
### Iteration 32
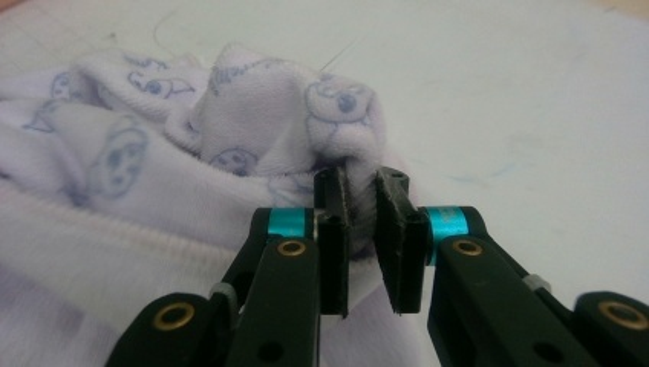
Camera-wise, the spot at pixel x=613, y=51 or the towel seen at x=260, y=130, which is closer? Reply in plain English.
The towel seen at x=260, y=130 is nearer.

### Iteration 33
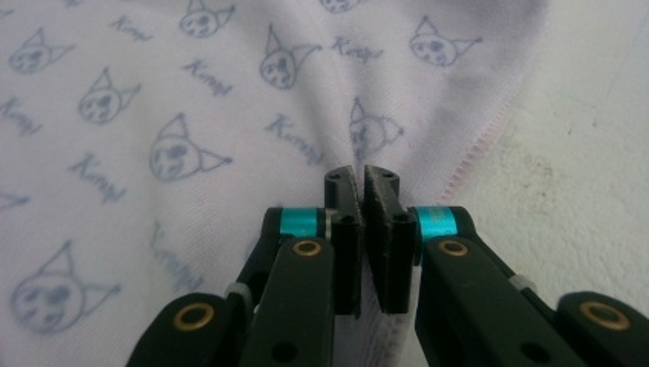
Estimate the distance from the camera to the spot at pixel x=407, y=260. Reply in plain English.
Approximately 7.8 centimeters.
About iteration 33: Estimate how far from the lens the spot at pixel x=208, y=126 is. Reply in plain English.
Depth: 12.3 centimeters.
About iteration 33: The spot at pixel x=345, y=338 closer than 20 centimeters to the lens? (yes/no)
yes
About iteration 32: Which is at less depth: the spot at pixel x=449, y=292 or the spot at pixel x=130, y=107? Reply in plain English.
I'd say the spot at pixel x=449, y=292.
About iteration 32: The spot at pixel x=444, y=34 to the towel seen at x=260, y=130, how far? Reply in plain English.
Roughly 17.7 centimeters in a straight line.
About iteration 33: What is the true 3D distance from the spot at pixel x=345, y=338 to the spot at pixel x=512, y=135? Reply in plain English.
It comes to 9.5 centimeters.
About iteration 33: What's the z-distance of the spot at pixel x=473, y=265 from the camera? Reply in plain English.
Approximately 6.5 centimeters.
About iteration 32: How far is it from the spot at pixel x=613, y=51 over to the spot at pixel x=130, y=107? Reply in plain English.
Roughly 31.1 centimeters.
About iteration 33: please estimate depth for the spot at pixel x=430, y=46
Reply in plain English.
I'd estimate 13.7 centimeters.
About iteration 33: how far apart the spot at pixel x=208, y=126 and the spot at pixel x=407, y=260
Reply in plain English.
My estimate is 8.6 centimeters.
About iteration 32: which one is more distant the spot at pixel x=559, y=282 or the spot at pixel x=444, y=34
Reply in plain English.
The spot at pixel x=444, y=34, I'd say.
